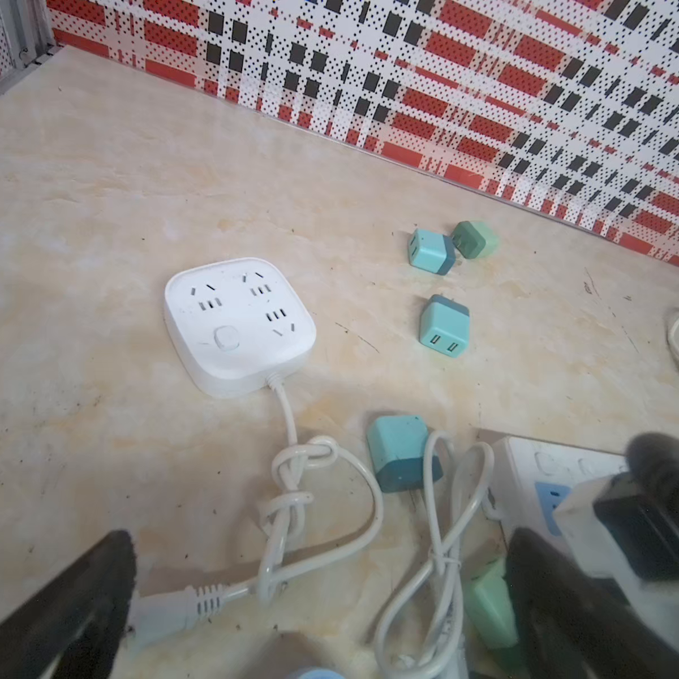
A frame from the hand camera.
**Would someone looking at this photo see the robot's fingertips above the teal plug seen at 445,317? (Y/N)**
N.

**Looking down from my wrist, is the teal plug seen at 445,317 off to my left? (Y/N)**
N

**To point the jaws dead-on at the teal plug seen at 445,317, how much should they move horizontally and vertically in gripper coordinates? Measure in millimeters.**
The in-plane displacement from the gripper axis to the teal plug seen at 445,317 amounts to 122 mm right and 60 mm down.

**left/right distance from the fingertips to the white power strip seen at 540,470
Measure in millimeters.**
To line the gripper up with the white power strip seen at 540,470, it needs to move 165 mm right.

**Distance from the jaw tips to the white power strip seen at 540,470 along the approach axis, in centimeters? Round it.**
Along where the gripper points, the separation between its tips and the white power strip seen at 540,470 is 15 cm.

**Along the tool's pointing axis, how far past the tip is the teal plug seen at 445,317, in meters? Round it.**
In the gripper's forward direction, the gap from the tips to the teal plug seen at 445,317 measures 0.27 m.

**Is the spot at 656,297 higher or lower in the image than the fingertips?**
In the image, the spot at 656,297 appears higher than the fingertips.

